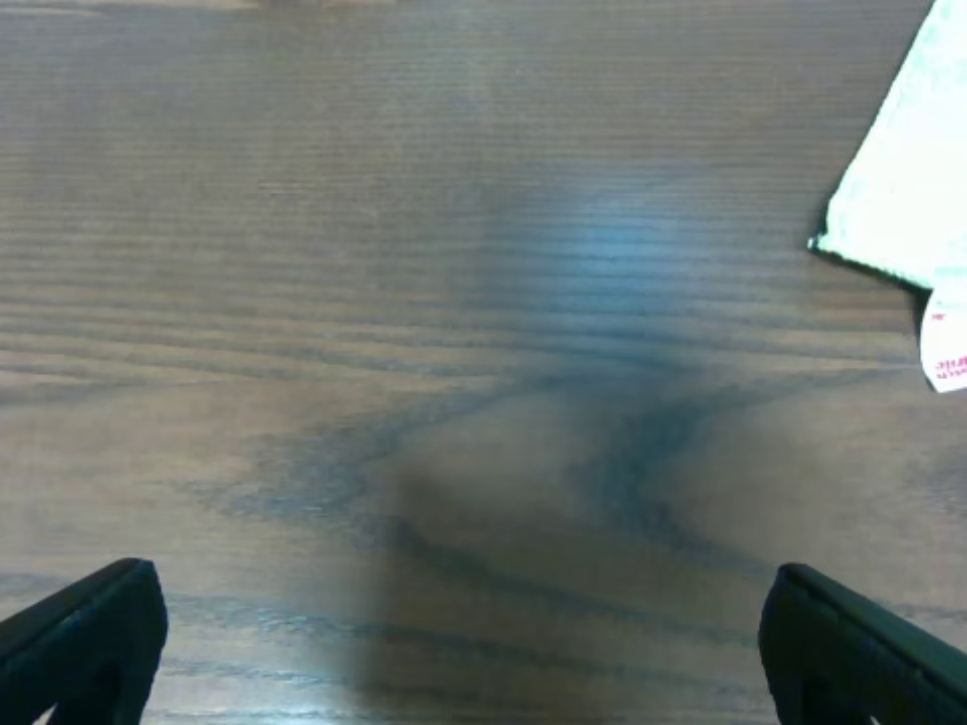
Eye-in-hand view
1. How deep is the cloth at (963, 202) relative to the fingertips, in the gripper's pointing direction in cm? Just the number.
16.3
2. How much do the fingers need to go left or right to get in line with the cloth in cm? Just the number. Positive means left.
-18.2
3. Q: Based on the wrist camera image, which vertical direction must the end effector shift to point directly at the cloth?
up
